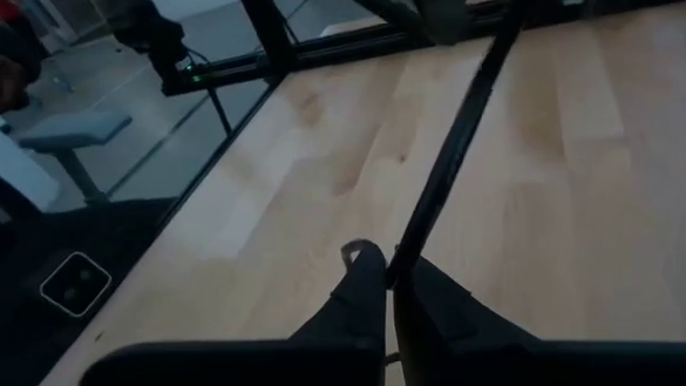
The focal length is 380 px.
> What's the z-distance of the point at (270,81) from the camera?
61.5 cm.
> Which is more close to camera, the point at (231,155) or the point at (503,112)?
The point at (503,112).
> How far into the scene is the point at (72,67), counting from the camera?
498.7 cm.
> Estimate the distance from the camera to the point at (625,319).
19.2 cm.
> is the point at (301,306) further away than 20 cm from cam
Yes.
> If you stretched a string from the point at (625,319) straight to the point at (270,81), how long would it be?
55.4 cm.
